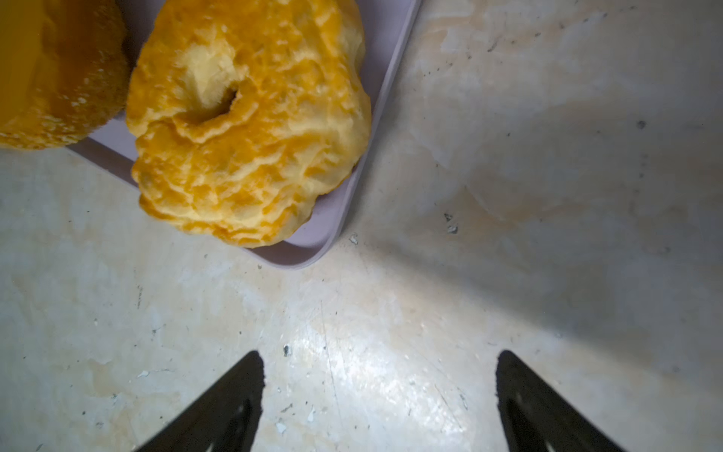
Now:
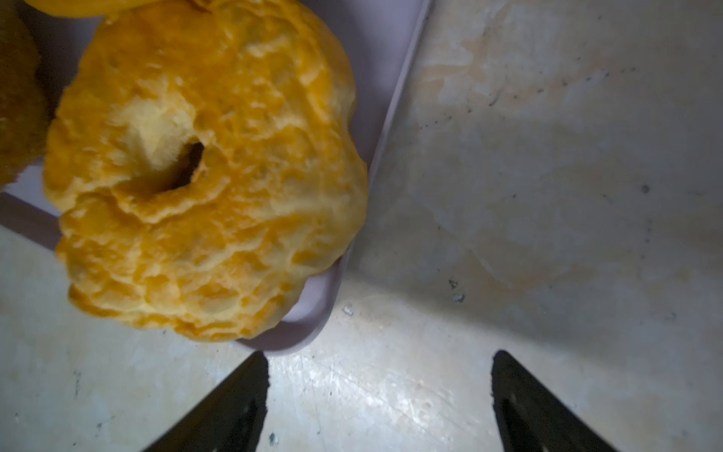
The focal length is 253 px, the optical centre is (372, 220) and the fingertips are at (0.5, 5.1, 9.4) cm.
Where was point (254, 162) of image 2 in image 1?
[277, 89]
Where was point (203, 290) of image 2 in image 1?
[234, 197]
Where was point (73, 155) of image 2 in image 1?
[148, 91]
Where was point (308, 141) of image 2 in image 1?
[320, 71]
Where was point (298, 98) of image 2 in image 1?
[313, 36]
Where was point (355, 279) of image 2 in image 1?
[361, 212]
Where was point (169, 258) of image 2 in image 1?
[211, 170]
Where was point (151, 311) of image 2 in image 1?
[196, 218]
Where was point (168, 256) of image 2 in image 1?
[210, 168]
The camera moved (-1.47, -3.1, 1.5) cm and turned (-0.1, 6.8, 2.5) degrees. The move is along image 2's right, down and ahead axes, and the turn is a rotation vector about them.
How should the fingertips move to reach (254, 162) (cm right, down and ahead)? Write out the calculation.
Match in image 1: (277, 89)
Lens distortion: small, but non-square pixels can throw off triangulation
Estimated depth ≈ 8.4 cm
Right of the camera = (x − centre x) × depth ÷ focal length = (254 − 372) × 8.4 ÷ 253 = -3.9 cm
Down from the camera = (y − centre y) × depth ÷ focal length = (162 − 220) × 8.4 ÷ 253 = -1.9 cm
Offset = (right, down, depth) − fingertips = (-3.9, -1.9, 8.4) − (0.5, 5.1, 9.4) = (-4.4, -7.0, -1.0) cm
Between the fingers? no
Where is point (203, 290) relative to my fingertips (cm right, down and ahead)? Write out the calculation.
Match in image 1: (234, 197)
Lens distortion: small
Without the rotation = (234, 197) rotated by (0.1, -6.8, -2.5) degrees = (191, 202)
Shift in y = 202 − 290 = -88 px
Pixels from centre = 202 − 220 = -18 px
Depth = (focal length × move down − pixels from centre × move ahead) ÷ shift = (253 × (-3.1) − (-18) × 1.5) ÷ (-88) = (-784.3 − (-27)) ÷ (-88) = -757.3 ÷ (-88) = 8.6 cm
Right of the camera ≈ -5.8 cm
Down from the camera ≈ 2.2 cm
Offset = (right, down, depth) − fingertips = (-5.8, 2.2, 8.6) − (0.5, 5.1, 9.4) = (-6.3, -2.9, -0.8) cm
Between the fingers? no
